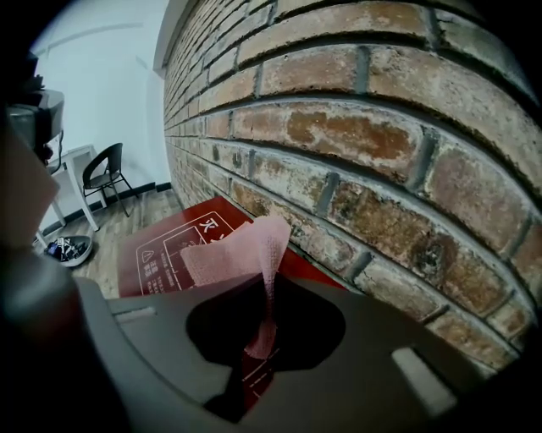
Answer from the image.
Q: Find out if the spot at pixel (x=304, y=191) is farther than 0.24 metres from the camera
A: no
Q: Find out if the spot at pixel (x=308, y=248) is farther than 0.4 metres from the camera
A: no
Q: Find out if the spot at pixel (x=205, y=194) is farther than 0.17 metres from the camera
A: yes
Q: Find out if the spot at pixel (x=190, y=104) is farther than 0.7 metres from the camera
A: no
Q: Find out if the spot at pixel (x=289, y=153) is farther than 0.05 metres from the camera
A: yes
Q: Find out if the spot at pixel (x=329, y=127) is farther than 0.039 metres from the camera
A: yes
